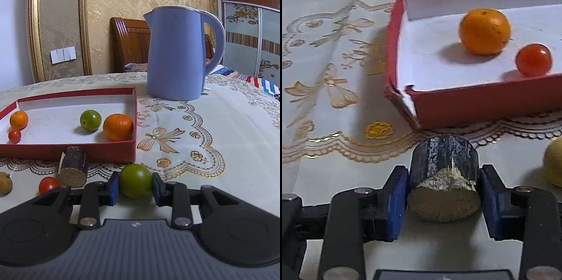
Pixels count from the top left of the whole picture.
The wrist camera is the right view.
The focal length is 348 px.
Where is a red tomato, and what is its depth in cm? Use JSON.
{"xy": [532, 58], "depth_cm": 24.1}
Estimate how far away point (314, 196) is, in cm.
17.4
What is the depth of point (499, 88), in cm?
19.7
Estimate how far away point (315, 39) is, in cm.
35.8
